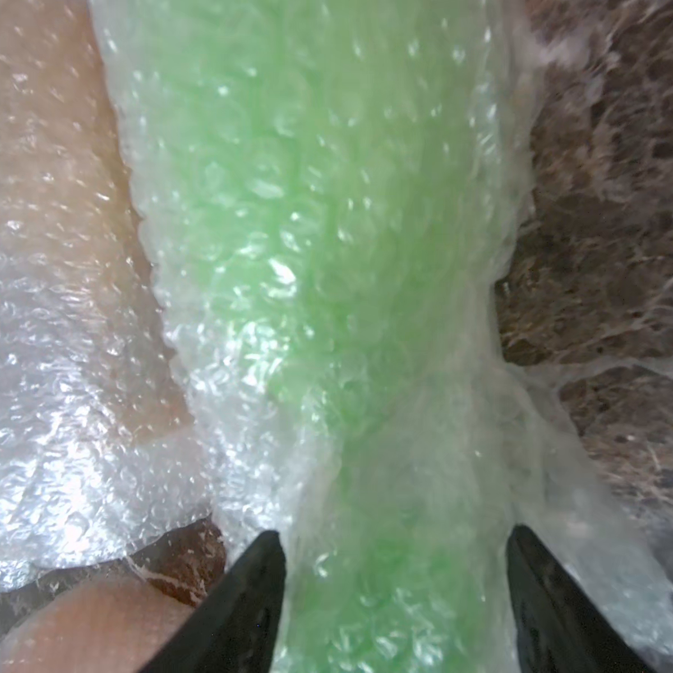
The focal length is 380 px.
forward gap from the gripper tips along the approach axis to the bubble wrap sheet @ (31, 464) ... 49 millimeters
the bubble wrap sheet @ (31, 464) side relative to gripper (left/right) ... Left
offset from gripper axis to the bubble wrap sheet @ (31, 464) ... 145 millimeters left and 22 millimeters down
